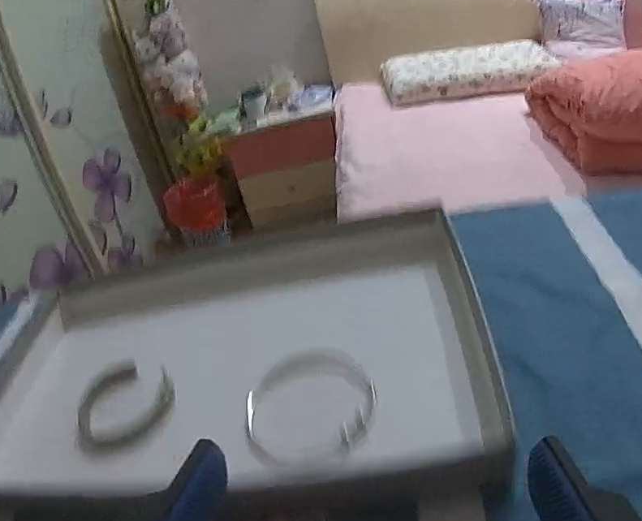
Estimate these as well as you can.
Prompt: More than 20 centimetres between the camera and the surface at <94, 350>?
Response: Yes.

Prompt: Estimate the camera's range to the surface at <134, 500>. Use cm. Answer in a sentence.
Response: The depth at the surface at <134, 500> is 19.0 centimetres.

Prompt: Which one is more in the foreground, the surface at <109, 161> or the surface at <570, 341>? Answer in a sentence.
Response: Of the two, the surface at <109, 161> and the surface at <570, 341>, the one nearest the camera is the surface at <570, 341>.

